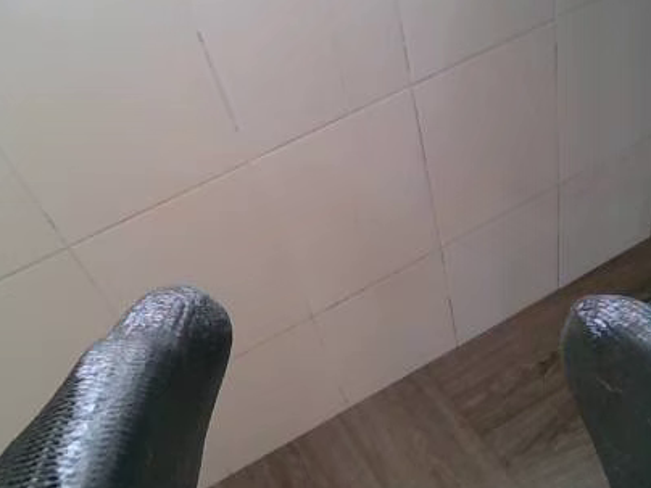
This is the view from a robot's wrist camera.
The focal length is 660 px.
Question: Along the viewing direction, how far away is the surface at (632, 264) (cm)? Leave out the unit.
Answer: 108.0

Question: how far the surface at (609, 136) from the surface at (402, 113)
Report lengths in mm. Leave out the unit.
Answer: 359

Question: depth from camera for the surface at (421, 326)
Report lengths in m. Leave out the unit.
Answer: 0.949

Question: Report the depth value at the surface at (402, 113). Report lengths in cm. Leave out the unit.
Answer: 71.7

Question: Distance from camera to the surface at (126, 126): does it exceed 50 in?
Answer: No.

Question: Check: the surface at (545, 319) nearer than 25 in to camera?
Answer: No.

